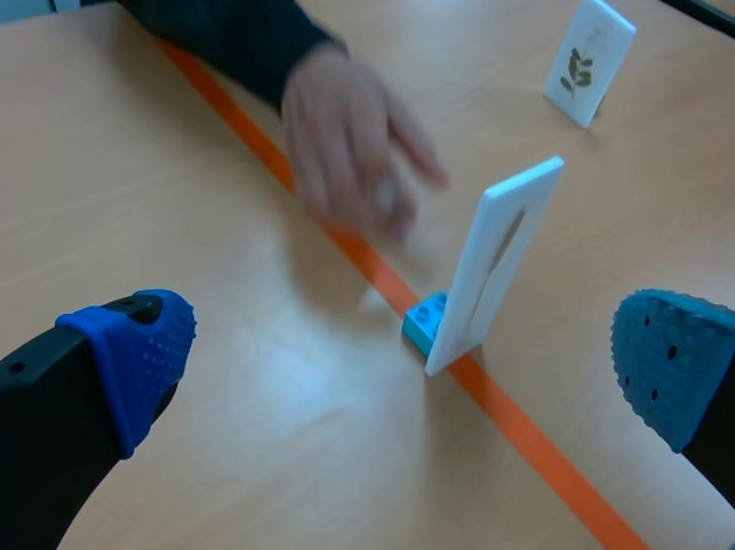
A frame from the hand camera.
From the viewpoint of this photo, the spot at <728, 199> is 44.6 centimeters away.
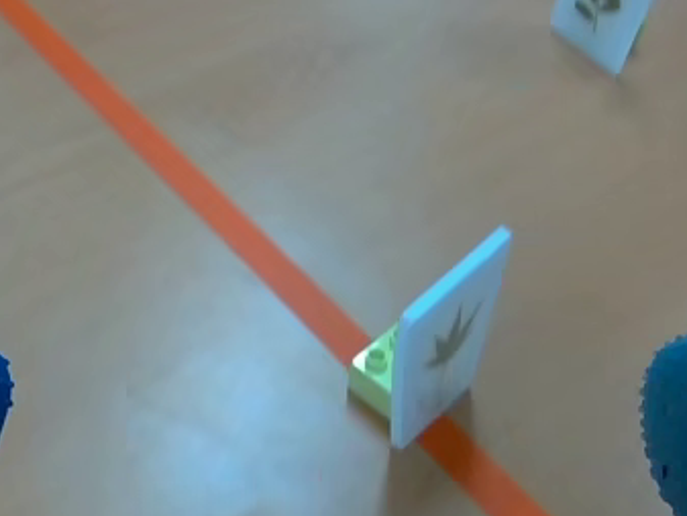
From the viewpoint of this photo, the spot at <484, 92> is 47.5 centimeters away.
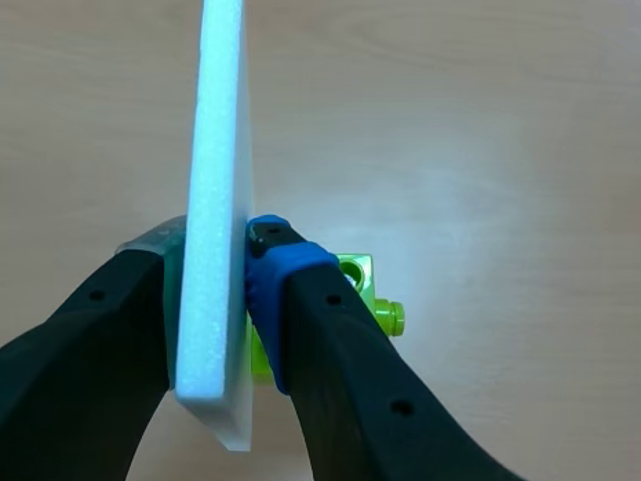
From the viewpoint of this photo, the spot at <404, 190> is 23.6 centimeters away.
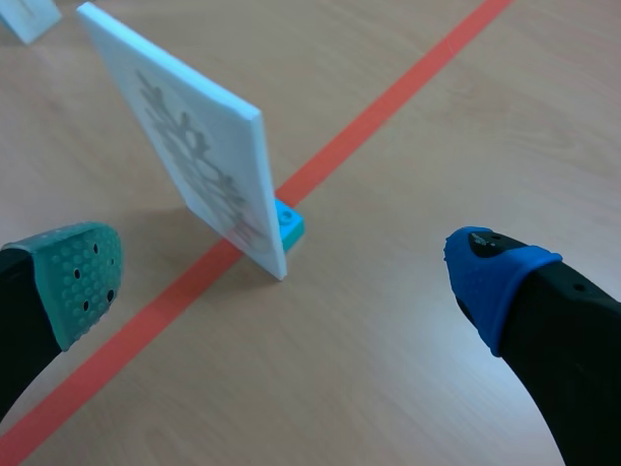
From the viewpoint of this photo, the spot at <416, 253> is 26.5 centimeters away.
